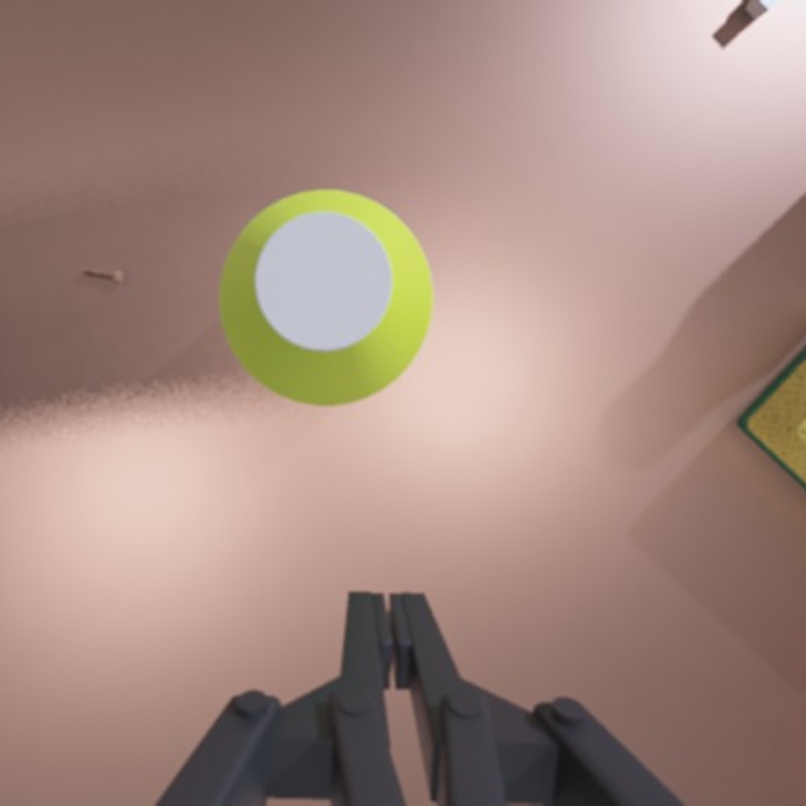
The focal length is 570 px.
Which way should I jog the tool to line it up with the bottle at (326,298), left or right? left
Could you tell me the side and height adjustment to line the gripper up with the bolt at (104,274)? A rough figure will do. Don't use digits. left: eleven centimetres, up: eight centimetres
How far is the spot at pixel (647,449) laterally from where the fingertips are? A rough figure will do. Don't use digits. right: thirteen centimetres
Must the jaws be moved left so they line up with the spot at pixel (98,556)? yes
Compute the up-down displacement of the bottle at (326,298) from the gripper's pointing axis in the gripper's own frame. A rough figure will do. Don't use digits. up: seven centimetres
